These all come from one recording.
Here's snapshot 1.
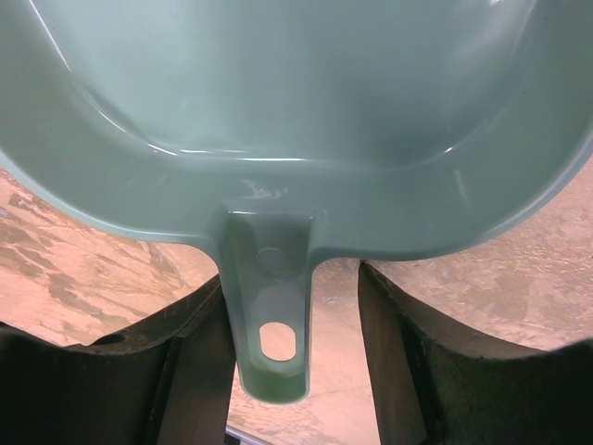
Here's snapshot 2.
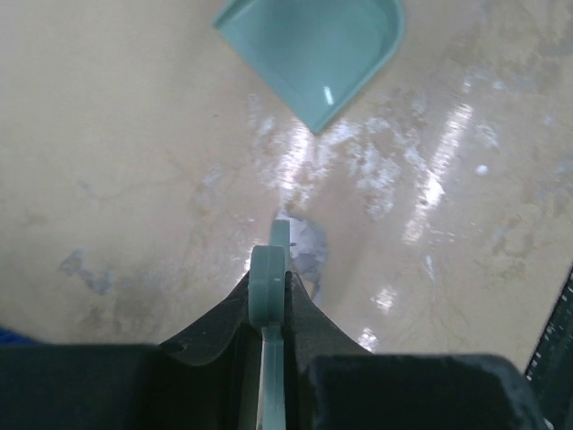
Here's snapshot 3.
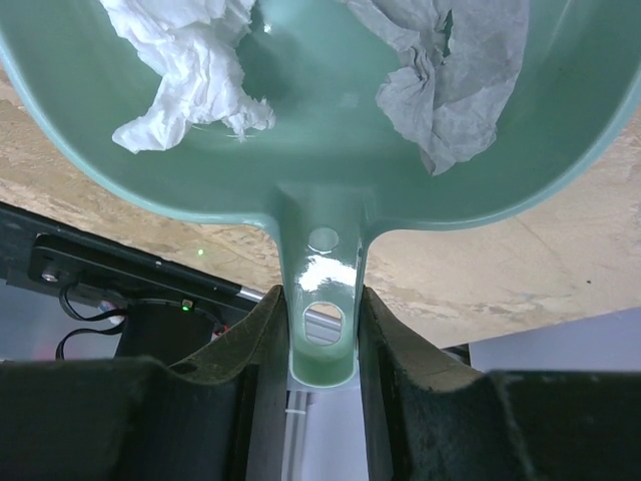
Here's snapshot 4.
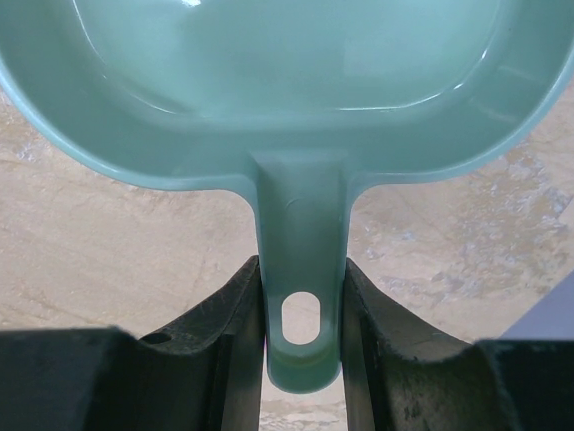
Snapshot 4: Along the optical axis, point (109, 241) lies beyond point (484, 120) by 0.109 m.
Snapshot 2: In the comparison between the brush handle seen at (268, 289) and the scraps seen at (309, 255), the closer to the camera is the brush handle.
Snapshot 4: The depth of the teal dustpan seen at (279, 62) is 0.115 m.
